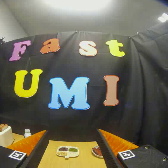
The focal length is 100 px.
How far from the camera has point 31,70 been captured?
76.9 centimetres

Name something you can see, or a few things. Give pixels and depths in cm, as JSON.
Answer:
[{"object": "small jar", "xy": [27, 133], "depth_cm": 46.2}, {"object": "white toaster", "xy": [1, 135], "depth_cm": 34.4}]

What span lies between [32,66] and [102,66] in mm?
625

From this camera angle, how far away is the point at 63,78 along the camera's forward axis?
2.544ft

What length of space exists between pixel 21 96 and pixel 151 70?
1.202m

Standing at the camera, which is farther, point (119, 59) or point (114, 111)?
point (119, 59)

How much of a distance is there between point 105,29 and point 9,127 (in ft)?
6.845

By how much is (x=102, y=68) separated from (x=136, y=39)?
0.671 metres

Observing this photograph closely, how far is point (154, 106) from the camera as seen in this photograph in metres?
0.644

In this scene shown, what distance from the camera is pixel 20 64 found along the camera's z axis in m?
0.774

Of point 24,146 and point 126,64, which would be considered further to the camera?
point 126,64

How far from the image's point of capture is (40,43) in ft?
2.738

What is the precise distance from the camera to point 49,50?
0.821 m

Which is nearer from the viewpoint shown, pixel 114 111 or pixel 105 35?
pixel 114 111

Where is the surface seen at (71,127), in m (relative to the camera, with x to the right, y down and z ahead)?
(-0.098, 0.405, 0.703)

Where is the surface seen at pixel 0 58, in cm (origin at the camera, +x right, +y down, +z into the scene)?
(-94.0, -38.0, 76.8)

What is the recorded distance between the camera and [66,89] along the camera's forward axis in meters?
0.753

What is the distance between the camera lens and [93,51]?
2.800 ft
